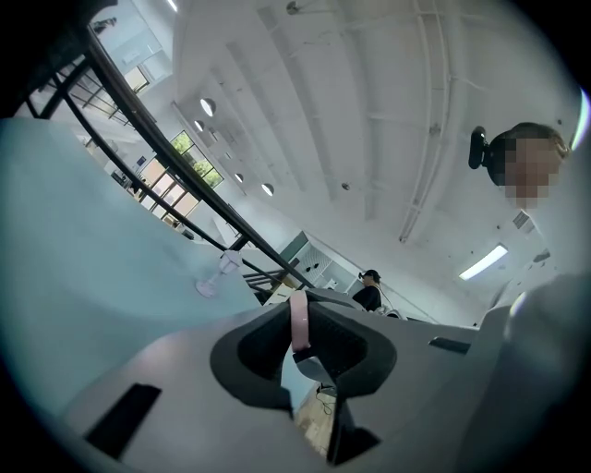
For my depth test, please say which of pixel x=315, y=246 and pixel x=391, y=240 is the farther object.

Pixel x=315, y=246 lies farther out.

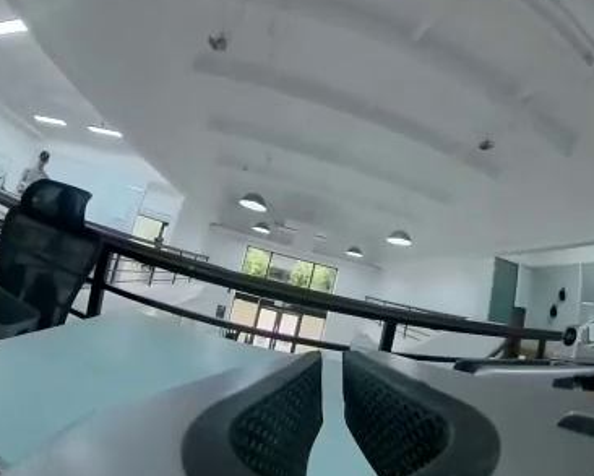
For my depth test, please say which of pixel x=529, y=332 and pixel x=156, y=70 is the farther object.

Pixel x=156, y=70 lies farther out.

